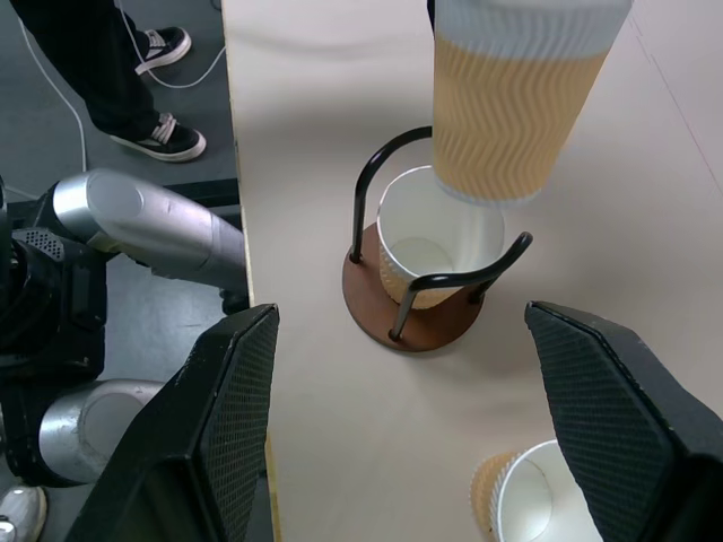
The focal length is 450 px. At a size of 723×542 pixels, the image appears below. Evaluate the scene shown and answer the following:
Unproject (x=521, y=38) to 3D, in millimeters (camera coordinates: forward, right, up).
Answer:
(136, 51, 72)

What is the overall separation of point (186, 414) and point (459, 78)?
0.14m

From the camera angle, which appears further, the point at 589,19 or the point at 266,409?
the point at 589,19

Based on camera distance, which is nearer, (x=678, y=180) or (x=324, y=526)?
(x=324, y=526)

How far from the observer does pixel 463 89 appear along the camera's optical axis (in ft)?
0.52

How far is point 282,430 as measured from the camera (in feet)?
0.97

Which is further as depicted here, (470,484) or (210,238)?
(210,238)

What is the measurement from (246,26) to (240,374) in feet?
1.39

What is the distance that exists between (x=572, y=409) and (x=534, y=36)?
4.40 inches

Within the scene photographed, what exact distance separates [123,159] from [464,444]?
49.51 inches

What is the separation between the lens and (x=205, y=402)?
0.212 ft

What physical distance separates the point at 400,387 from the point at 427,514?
8.2 cm

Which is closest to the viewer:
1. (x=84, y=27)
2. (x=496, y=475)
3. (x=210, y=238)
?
(x=496, y=475)

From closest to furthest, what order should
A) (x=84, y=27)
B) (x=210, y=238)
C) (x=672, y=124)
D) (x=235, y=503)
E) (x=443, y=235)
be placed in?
(x=235, y=503), (x=443, y=235), (x=672, y=124), (x=210, y=238), (x=84, y=27)

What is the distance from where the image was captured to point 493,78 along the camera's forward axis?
150mm

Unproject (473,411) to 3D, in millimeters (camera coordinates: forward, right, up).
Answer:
(306, 82, -98)

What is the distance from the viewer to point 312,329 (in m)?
0.32

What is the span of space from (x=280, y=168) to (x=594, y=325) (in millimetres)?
313

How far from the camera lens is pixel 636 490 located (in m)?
0.07

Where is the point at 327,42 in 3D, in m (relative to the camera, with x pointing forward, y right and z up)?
(0.407, -0.027, 0.211)

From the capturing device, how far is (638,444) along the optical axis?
0.06 m

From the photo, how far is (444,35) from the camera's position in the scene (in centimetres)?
15.2

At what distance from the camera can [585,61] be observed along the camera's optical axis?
143 millimetres
